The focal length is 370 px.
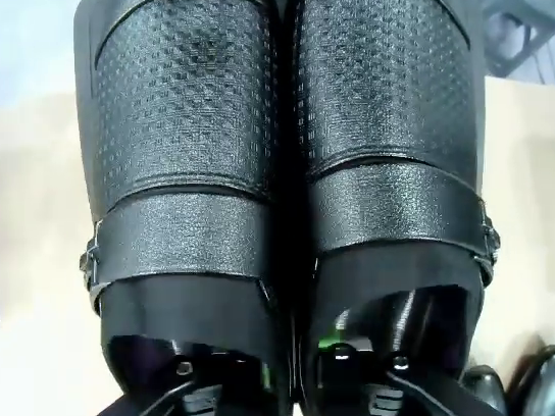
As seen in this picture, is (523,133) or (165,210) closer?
(165,210)

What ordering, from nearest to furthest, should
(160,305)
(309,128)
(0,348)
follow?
(160,305), (309,128), (0,348)

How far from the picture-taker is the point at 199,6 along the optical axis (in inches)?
3.95

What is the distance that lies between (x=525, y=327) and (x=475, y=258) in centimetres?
26.6

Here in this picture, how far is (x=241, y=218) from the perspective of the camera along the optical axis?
0.10 m

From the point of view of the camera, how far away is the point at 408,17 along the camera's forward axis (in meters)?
0.10

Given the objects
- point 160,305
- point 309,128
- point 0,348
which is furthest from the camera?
point 0,348

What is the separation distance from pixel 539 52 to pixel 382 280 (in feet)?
5.10

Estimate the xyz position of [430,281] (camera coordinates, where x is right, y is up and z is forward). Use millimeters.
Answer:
(38, -19, 86)

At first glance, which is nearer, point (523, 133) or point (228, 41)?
point (228, 41)

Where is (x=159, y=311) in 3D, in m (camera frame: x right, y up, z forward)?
(-0.029, -0.025, 0.085)

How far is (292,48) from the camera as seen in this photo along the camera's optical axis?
0.371ft

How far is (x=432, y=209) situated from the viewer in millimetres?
91

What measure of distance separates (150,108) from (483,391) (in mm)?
301

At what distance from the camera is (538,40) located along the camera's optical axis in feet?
2.94

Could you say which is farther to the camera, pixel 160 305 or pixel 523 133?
pixel 523 133

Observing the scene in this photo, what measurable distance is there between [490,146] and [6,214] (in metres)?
0.42

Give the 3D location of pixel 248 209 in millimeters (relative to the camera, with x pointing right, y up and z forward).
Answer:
(-8, 0, 99)

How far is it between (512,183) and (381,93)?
245 mm

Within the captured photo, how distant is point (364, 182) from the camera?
0.10 metres

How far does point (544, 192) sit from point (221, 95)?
1.011ft

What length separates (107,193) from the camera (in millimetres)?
102

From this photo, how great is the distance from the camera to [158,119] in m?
0.10
